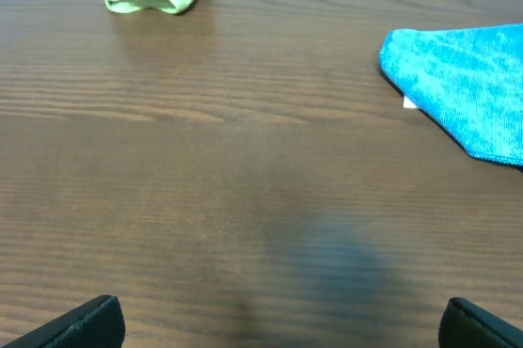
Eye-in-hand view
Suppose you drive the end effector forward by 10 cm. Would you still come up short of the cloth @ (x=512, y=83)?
yep
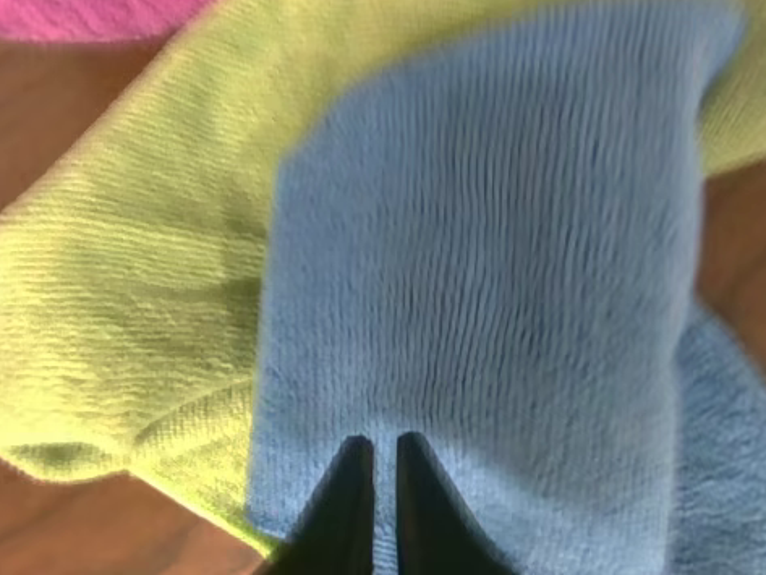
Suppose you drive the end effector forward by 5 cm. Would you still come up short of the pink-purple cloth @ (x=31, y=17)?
yep
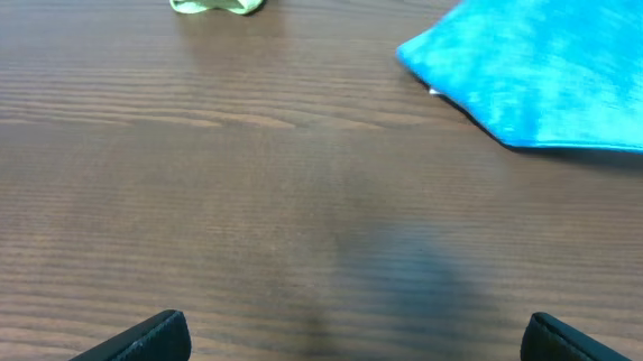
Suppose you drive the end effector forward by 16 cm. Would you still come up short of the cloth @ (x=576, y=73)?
yep
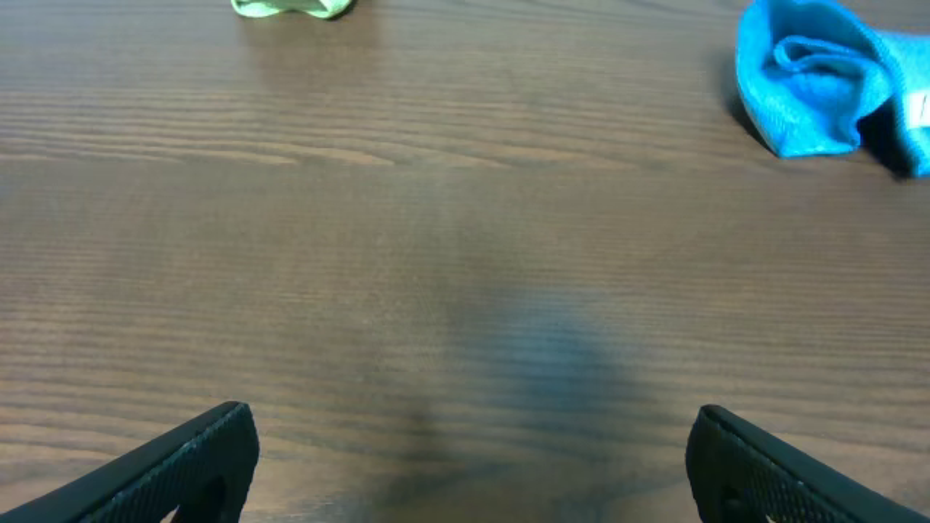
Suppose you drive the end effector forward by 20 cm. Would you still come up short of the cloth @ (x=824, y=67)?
yep
